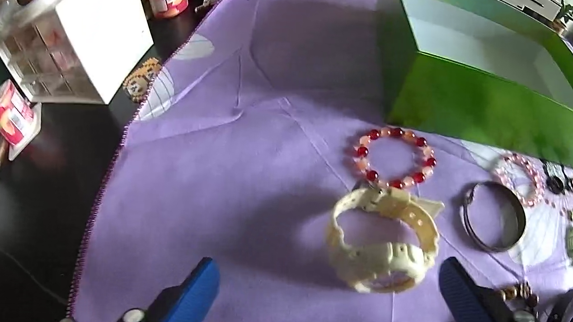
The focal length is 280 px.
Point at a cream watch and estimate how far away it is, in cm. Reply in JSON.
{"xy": [377, 266], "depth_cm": 12.5}
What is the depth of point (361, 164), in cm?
19.1
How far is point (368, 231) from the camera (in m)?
0.17
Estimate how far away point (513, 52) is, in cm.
31.4
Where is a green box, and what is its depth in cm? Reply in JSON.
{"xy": [472, 68], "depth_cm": 15.0}
